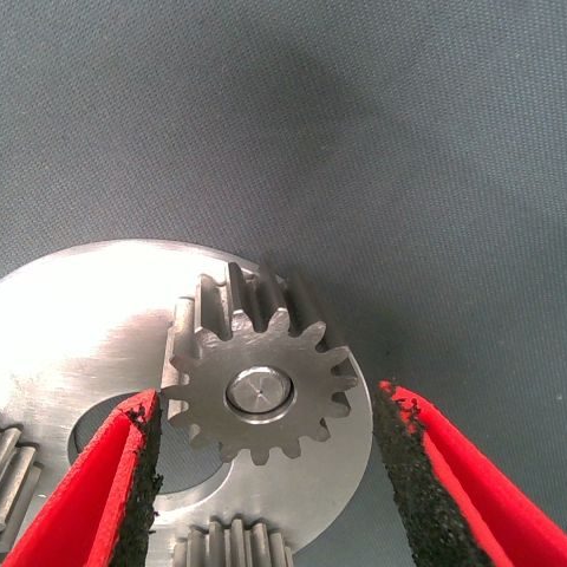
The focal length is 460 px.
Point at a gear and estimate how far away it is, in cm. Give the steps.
Position in the image: (260, 385)
Edge pixels: (166, 353), (356, 378)
Size in pixels = sqrt((356 - 166)**2 + (378 - 353)**2) = 192 px
Physical size ~ 4.0 cm
Distance = focal length * physical size / size in pixels = 460 * 4.0 / 192 = 9.6 cm
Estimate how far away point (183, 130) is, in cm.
10.8
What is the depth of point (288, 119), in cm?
10.8
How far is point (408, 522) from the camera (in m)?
0.08
